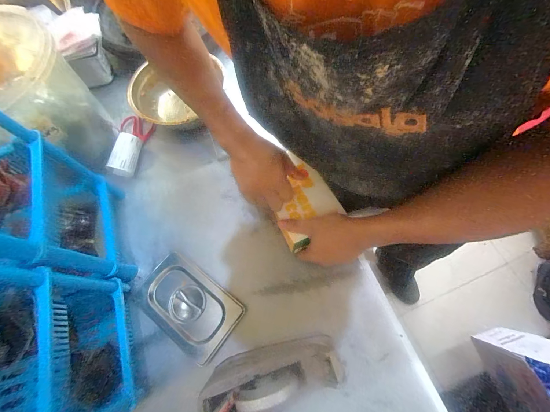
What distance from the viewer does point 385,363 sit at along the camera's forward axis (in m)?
0.408

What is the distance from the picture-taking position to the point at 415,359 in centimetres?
40.7

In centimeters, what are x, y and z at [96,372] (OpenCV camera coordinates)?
(-26.4, 24.7, 37.6)

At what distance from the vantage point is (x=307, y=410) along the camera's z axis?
1.319ft

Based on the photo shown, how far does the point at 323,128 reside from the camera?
0.252 meters

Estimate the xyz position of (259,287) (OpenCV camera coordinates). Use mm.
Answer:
(-30, 152, 474)

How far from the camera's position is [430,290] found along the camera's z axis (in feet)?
4.055

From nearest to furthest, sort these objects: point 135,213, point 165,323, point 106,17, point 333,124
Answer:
point 333,124 → point 165,323 → point 135,213 → point 106,17

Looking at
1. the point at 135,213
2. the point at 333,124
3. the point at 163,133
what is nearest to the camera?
the point at 333,124

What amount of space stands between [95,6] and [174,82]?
1.693 feet

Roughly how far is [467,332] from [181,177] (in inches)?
57.96

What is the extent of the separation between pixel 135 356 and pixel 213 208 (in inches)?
11.16

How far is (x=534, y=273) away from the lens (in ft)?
4.050

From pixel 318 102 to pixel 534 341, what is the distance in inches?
44.03

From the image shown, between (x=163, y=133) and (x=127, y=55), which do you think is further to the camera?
(x=127, y=55)

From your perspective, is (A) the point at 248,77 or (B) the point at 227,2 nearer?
(B) the point at 227,2

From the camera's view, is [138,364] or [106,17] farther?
[106,17]

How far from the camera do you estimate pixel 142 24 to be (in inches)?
13.34

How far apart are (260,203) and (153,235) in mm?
243

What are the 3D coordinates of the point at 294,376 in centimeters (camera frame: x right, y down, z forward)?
(2.6, 22.8, 33.9)

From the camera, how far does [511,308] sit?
1212mm

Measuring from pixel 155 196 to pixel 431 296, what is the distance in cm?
131.1

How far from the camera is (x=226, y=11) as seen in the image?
0.185 metres
